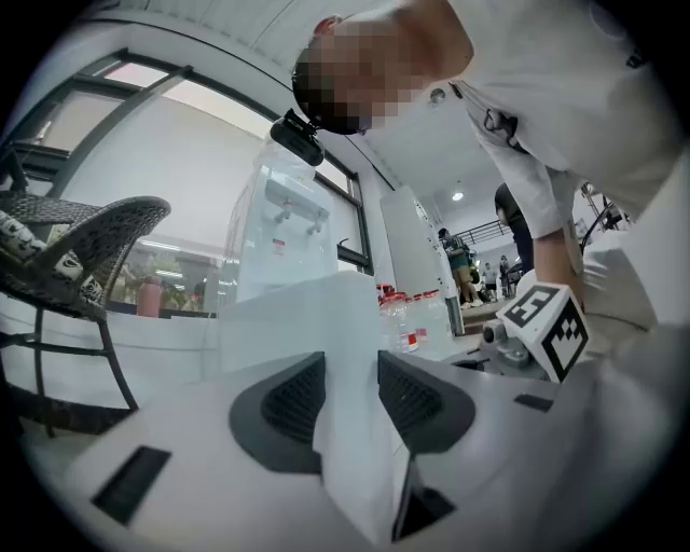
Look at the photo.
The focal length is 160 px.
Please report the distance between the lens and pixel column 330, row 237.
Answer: 0.54 m
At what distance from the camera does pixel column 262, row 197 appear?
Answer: 0.36 m
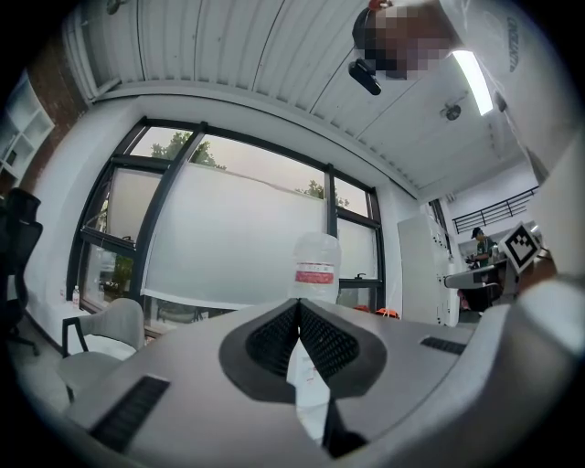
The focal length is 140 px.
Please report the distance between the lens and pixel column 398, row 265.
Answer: 1.49 m
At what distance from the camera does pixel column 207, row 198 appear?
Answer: 1.11 m
